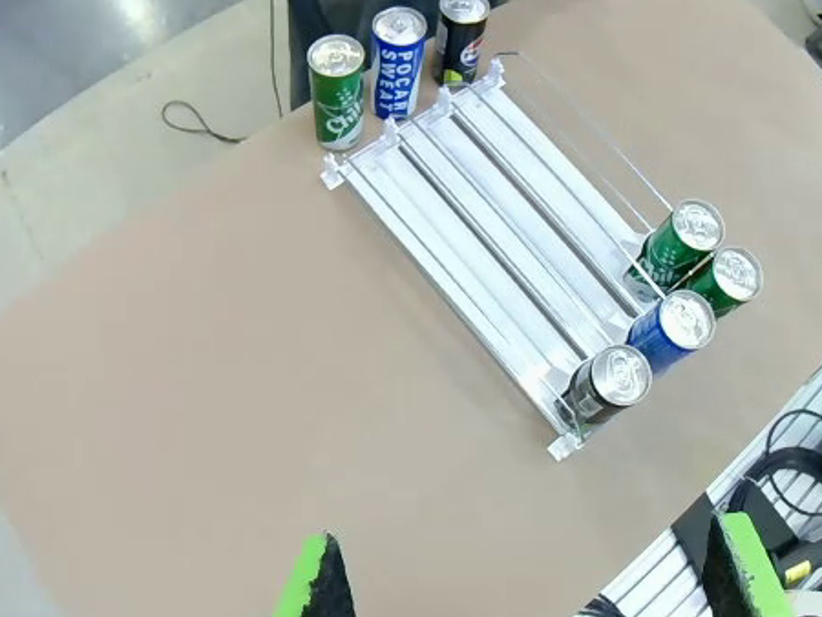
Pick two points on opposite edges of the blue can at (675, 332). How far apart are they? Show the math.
Actual size ≈ 4.7 cm
Edges: (655, 307), (690, 351)
Apparent size = √((690 − 655)² + (351 − 307)²) = 56 px
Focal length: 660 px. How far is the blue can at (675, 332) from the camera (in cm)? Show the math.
Depth = focal length × actual size / apparent size = 660 × 4.7 / 56 = 55.4 cm
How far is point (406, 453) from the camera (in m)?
0.612
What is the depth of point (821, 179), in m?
0.787
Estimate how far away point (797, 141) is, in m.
0.797
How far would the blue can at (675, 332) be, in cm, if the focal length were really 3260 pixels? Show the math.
Depth = focal length × actual size / apparent size = 3260 × 4.7 / 56 = 273.6 cm
